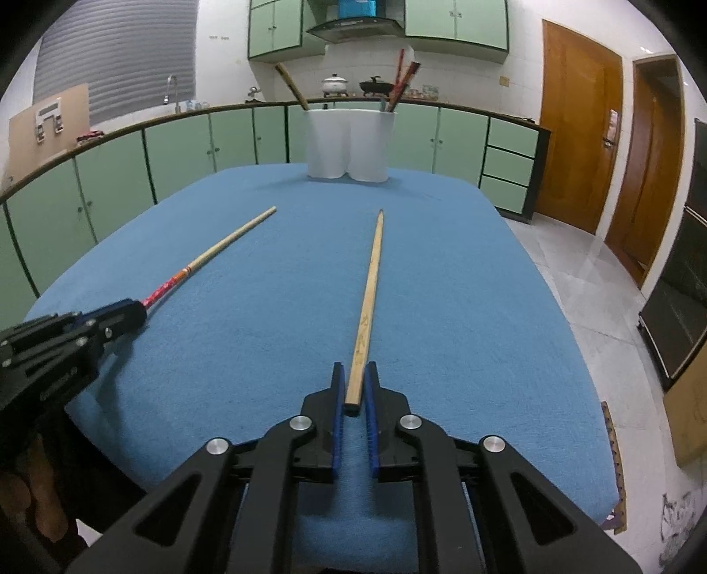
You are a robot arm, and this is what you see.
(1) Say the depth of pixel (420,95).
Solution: 162.5 centimetres.
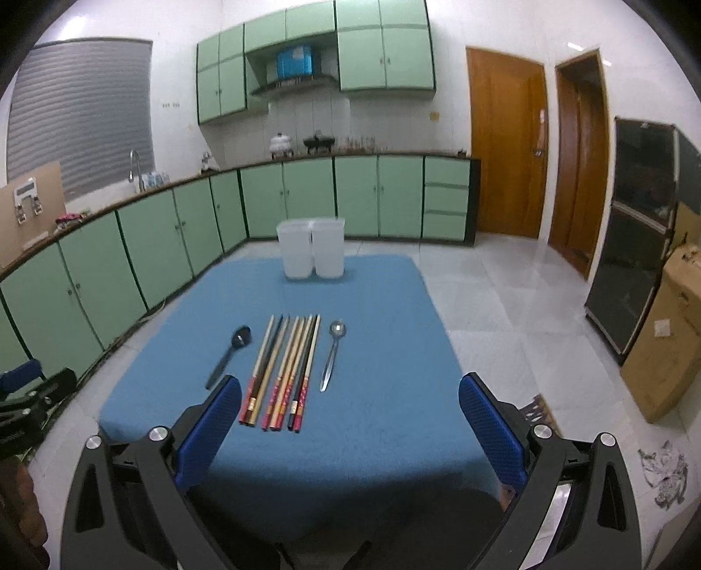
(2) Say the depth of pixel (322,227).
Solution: 56.3 centimetres.
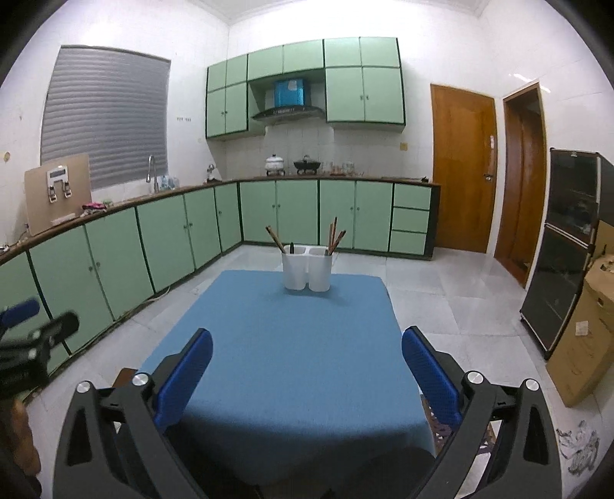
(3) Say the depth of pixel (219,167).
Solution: 289.7 centimetres.
